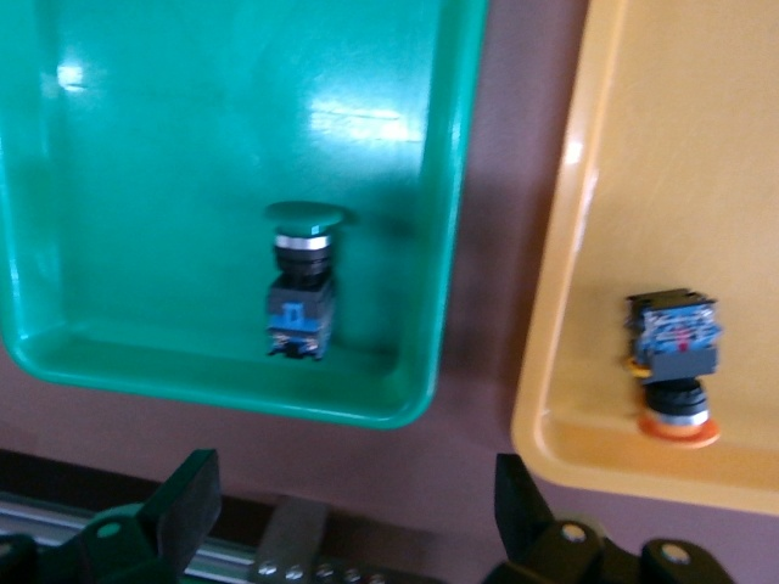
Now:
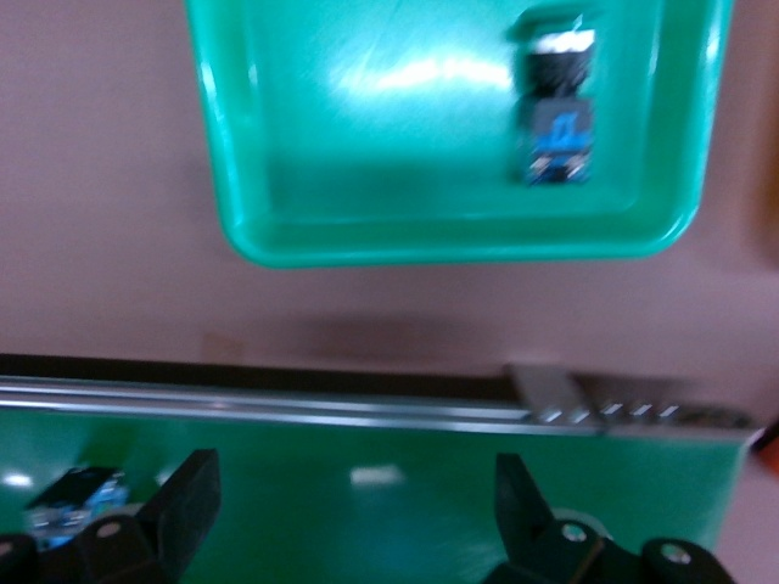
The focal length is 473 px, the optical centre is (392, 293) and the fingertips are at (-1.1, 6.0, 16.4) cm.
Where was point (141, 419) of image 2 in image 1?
out of view
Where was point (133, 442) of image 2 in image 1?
out of view
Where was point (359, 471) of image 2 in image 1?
out of view
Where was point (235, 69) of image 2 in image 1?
[33, 197]
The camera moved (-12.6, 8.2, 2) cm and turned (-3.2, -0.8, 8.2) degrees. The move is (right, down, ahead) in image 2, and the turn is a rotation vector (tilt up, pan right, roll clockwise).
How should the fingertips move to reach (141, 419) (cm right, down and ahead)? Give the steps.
Same point in image 1: out of view, so can't triangulate
Depth by eye ≈ 24.8 cm
Right of the camera ≈ -13.3 cm
Down from the camera ≈ 6.7 cm
Offset = (right, down, depth) - fingertips = (-13.3, 6.7, 24.8) - (-1.1, 6.0, 16.4) = (-12.2, 0.7, 8.4) cm
If I closed now, would that point be between the fingertips? no
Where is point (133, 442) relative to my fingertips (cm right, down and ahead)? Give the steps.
Same point in image 1: out of view, so can't triangulate
Depth by eye ≈ 25.3 cm
Right of the camera = (x - centre x) * depth / focal length = (133 - 392) * 25.3 / 473 = -13.9 cm
Down from the camera = (y - centre y) * depth / focal length = (442 - 293) * 25.3 / 473 = 8.0 cm
Offset = (right, down, depth) - fingertips = (-13.9, 8.0, 25.3) - (-1.1, 6.0, 16.4) = (-12.8, 2.0, 8.9) cm
If I closed now, would that point be between the fingertips? no
